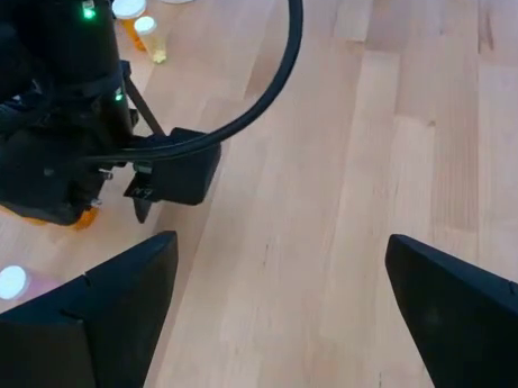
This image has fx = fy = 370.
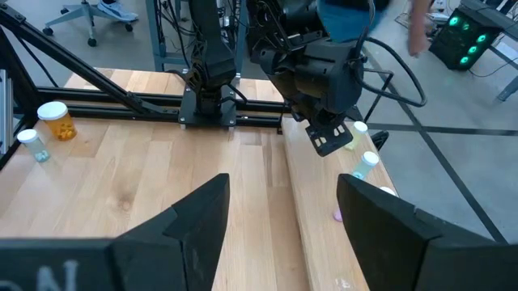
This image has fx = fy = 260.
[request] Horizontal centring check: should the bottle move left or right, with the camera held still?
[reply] left
